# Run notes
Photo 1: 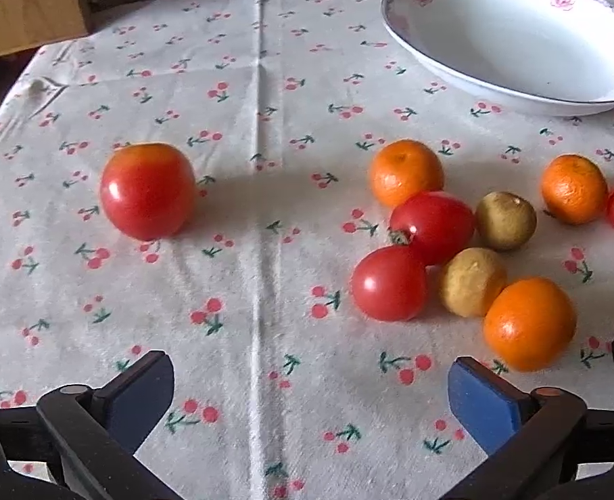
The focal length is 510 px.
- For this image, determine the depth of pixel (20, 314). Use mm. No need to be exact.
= 201
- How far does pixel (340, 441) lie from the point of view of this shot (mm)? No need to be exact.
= 167
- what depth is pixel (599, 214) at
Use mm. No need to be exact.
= 207
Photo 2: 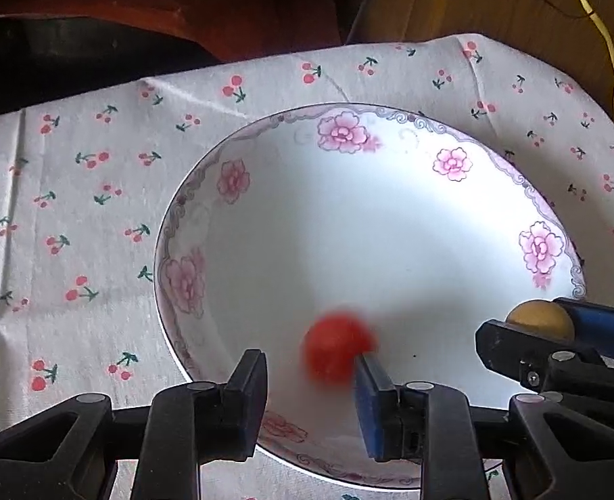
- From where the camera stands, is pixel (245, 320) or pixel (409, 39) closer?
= pixel (245, 320)
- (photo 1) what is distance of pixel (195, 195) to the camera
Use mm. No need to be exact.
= 224
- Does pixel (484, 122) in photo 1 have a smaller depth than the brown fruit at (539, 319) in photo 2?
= No
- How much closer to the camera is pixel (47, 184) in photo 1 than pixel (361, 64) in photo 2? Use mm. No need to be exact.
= 44
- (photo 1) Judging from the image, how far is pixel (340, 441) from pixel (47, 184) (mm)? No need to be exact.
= 206
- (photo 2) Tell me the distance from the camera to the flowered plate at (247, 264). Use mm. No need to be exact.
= 221
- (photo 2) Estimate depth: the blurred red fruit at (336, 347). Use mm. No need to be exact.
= 196
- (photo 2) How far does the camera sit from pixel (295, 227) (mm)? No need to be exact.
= 239
